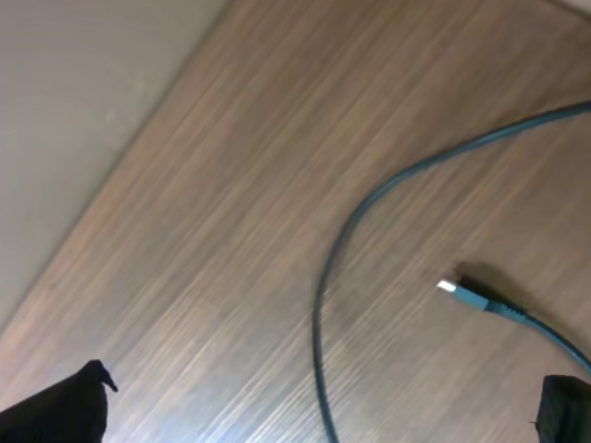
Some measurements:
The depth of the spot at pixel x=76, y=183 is 0.41 m.
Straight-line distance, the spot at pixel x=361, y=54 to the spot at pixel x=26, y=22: 0.22 m.
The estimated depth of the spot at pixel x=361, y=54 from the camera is 0.34 m.
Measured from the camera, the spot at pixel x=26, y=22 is 0.31 m away.
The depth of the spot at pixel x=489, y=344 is 0.27 m.
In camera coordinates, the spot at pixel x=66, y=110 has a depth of 0.37 m.
